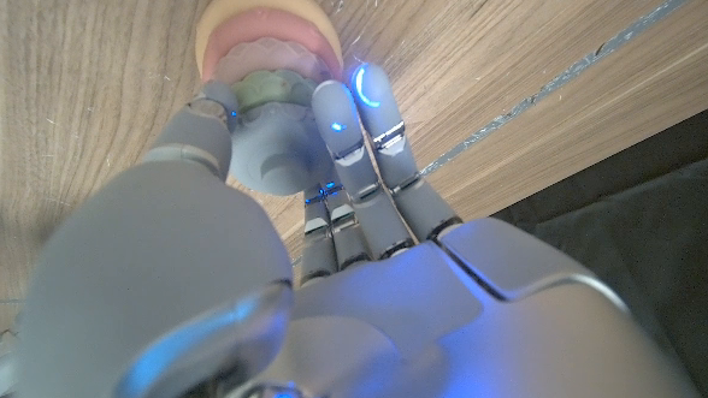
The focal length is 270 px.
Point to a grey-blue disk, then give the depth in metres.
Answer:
(272, 158), 0.129 metres

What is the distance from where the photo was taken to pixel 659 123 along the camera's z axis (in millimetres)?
370

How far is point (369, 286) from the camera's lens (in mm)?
72

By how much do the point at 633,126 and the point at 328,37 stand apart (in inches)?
17.14

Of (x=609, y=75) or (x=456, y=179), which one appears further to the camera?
(x=456, y=179)

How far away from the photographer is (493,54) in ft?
0.730

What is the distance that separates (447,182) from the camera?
38.2 centimetres

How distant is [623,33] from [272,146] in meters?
0.305

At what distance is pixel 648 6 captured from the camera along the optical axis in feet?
0.714

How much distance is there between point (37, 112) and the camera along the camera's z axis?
0.182m

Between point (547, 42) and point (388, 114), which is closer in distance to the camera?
point (388, 114)

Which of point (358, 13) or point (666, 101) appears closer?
point (358, 13)

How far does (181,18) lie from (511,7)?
21.6 cm

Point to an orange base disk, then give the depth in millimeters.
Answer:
(266, 6), 140 millimeters

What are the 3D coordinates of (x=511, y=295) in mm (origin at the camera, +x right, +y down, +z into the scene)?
(35, 20, 61)

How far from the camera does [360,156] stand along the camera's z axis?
112 millimetres

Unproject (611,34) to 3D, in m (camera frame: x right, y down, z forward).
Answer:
(0.216, -0.127, 0.232)

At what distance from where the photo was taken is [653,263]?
371mm

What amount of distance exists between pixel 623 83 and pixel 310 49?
0.337 m
